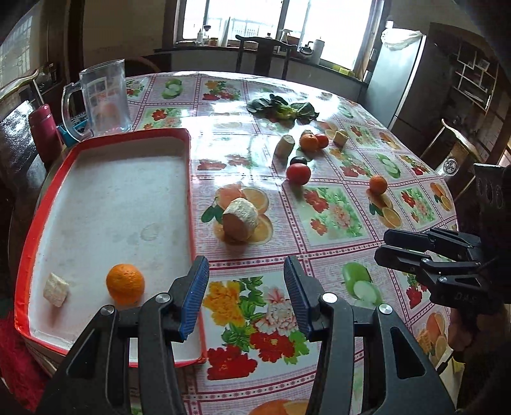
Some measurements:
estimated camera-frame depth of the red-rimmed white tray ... 20.4 cm
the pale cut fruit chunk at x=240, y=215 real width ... 3.4 cm
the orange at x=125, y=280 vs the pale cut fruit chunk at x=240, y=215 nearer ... the orange
